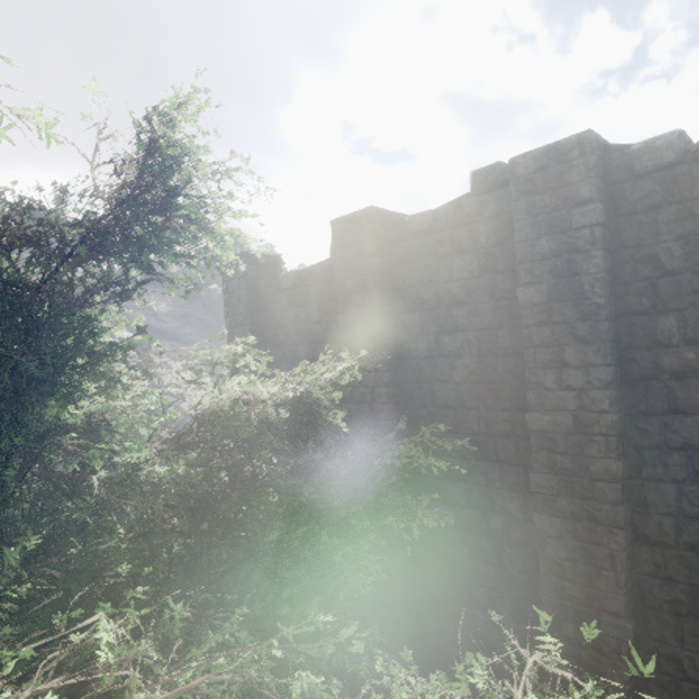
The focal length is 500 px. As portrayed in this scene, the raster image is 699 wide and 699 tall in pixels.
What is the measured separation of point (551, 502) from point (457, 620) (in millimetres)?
3566

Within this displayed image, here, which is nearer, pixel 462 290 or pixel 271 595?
pixel 271 595

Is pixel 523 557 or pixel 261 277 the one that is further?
pixel 261 277

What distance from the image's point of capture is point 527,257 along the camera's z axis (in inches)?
310

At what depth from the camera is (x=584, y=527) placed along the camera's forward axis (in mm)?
7269

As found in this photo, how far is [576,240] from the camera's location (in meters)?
7.34

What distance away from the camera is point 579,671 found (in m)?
7.32

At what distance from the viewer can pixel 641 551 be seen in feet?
23.1

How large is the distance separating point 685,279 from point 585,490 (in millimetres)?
3238

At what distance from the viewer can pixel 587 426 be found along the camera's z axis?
7236mm

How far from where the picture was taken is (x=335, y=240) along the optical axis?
11111mm

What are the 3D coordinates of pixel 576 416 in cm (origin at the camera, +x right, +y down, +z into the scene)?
(340, 102, 735)

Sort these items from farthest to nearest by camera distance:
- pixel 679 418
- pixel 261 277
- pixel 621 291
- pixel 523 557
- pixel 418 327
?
pixel 261 277
pixel 418 327
pixel 523 557
pixel 621 291
pixel 679 418

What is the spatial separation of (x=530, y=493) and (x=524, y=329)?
2.81m

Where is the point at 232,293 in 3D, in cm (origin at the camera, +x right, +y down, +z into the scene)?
(-330, -156, 1445)

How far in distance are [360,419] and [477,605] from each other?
4.30 meters

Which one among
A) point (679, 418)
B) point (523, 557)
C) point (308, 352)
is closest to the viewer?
point (679, 418)

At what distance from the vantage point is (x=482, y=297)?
893 cm

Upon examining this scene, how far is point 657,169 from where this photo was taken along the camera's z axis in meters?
6.93

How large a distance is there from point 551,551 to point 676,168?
5.78 metres

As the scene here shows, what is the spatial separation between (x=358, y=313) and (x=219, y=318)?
201 ft

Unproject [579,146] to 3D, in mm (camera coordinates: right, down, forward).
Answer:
(3291, -2874, 7311)
